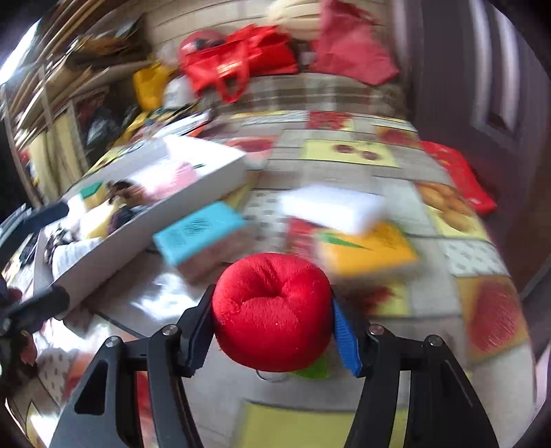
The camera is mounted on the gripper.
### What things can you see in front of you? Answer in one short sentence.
I can see a round red knitted object, a few small blocky items, a white bin of assorted things, and red bags on a table with a patterned cloth.

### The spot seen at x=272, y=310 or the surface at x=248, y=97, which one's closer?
Looks like the spot seen at x=272, y=310.

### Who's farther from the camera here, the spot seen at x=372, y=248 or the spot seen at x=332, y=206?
It would be the spot seen at x=332, y=206.

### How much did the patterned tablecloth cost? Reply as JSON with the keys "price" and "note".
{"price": null, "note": "The photo can't show what the tablecloth cost."}

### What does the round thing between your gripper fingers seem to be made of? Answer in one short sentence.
It seems to be made of knitted or crocheted red yarn.

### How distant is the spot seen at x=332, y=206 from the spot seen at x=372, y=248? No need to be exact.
The distance is about 46 mm.

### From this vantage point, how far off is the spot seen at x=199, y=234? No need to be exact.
Approximately 160 mm.

